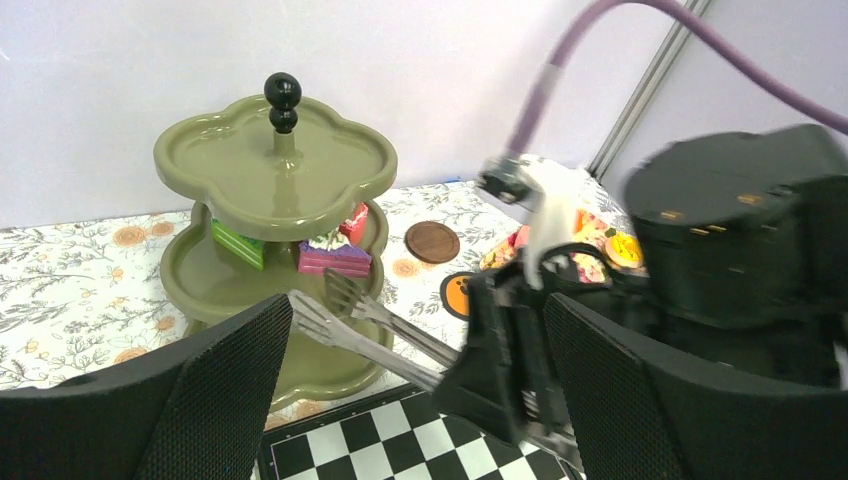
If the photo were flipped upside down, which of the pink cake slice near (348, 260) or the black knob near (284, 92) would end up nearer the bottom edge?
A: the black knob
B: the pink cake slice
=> A
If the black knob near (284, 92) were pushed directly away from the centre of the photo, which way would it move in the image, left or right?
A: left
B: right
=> A
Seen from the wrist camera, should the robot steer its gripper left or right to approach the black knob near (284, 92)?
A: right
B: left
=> B
